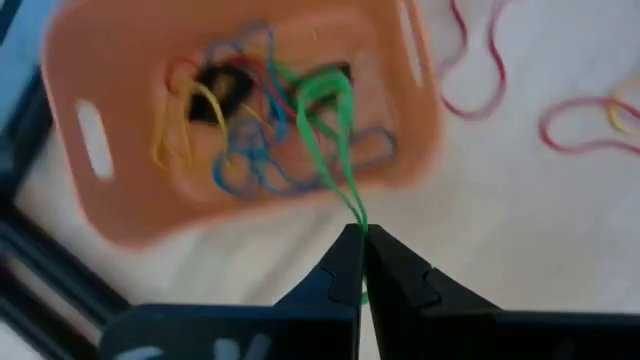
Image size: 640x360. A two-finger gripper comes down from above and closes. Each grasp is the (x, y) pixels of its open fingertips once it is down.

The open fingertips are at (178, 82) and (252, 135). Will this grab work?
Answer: Yes

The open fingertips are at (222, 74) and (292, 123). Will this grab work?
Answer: No

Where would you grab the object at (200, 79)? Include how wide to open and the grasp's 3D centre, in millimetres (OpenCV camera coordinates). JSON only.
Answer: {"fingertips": [[188, 77], [254, 117]], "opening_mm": 59, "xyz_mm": [-74, -63, 235]}

